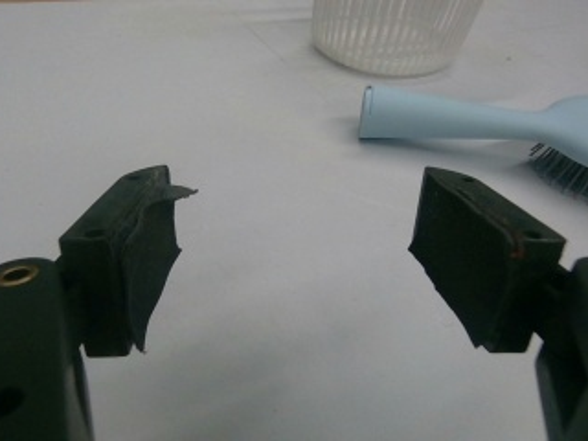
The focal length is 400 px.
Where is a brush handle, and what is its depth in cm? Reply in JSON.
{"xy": [407, 114], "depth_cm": 22.8}
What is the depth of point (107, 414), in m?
0.125
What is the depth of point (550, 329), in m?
0.074
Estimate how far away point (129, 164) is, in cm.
21.0
